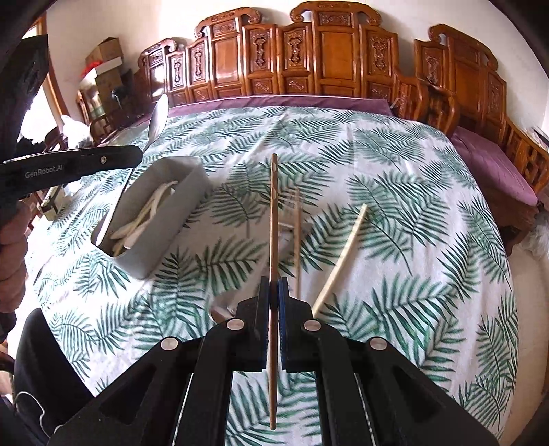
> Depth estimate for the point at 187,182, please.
11.2 in.
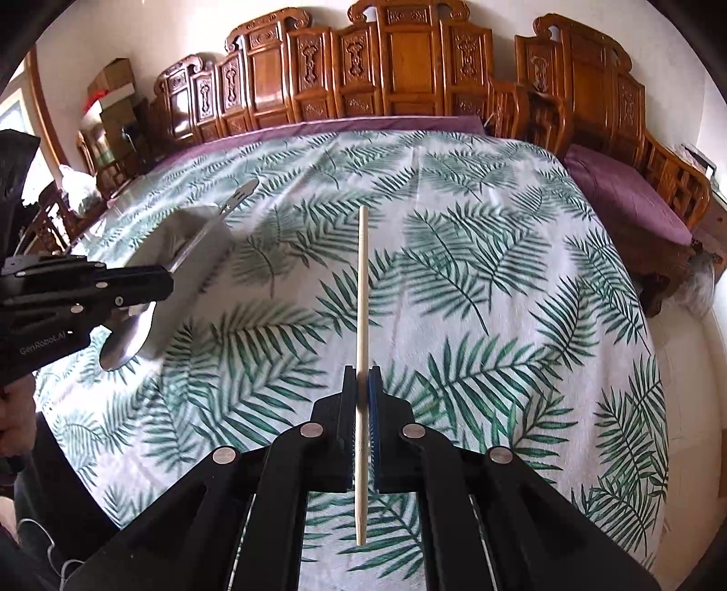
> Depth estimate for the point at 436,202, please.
13.6 in.
